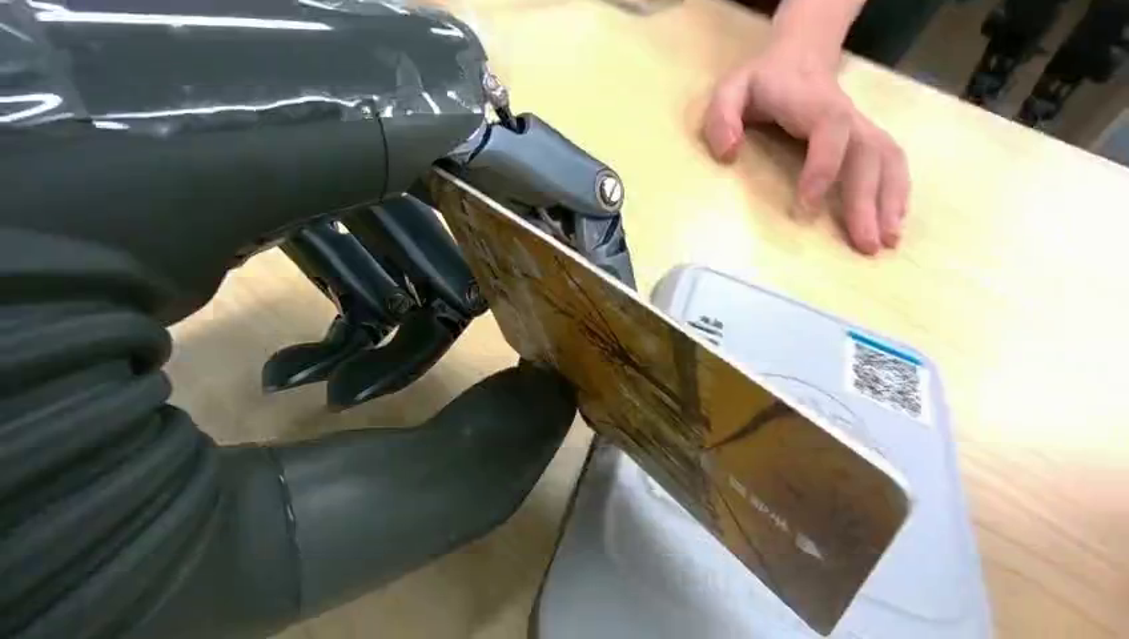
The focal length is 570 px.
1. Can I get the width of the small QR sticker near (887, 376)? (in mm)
24 mm
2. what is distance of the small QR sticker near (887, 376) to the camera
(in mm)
163 mm
